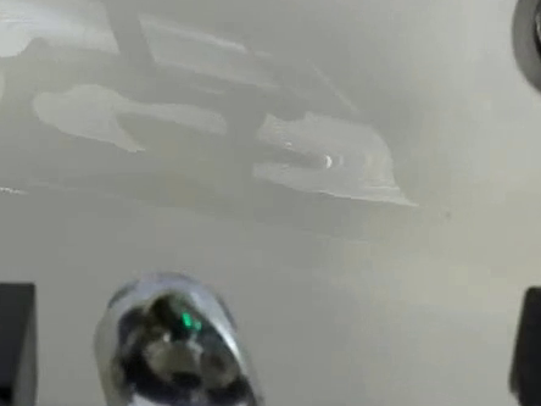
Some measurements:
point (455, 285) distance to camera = 24in
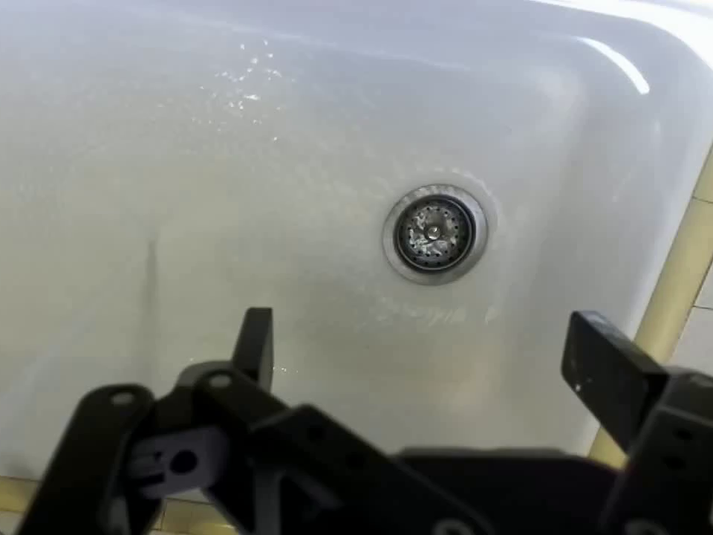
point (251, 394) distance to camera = 4in
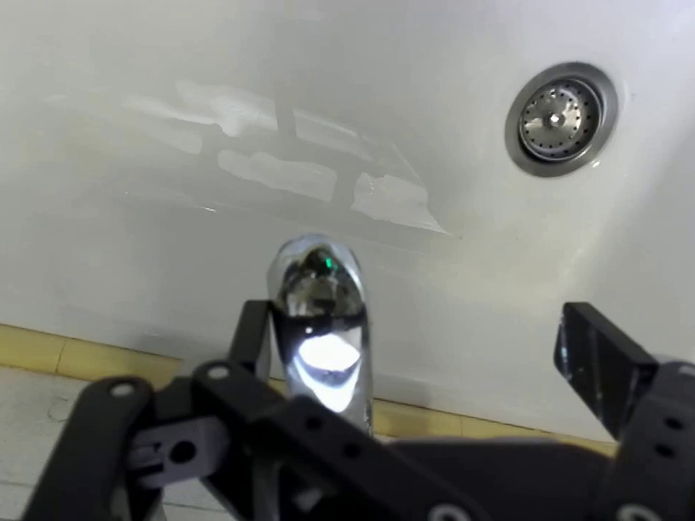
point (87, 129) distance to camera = 18in
